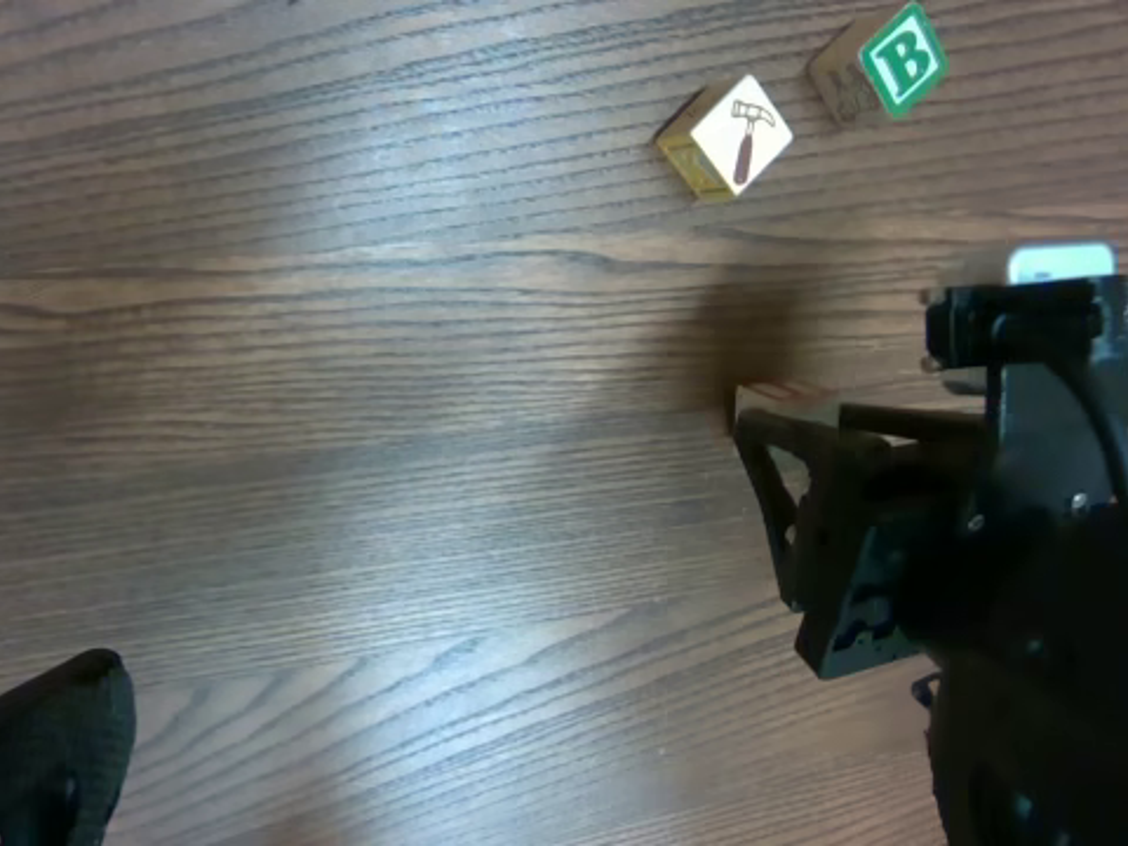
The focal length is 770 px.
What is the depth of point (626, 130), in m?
0.285
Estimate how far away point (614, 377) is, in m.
0.310
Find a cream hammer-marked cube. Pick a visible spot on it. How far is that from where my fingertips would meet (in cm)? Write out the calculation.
Where the fingertips would meet: at (512, 694), depth ≈ 9.5 cm
Cream hammer-marked cube: at (736, 137), depth ≈ 26.6 cm
Forward = object depth - fingertip depth = 26.6 - 9.5 = 17.1 cm
Right of the fingertips ≈ 7.7 cm
Down from the fingertips ≈ -13.4 cm
Distance = √(forward² + right² + down²) = √(17.1² + 7.7² + (-13.4)²) = 23.0 cm
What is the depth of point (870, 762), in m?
0.409
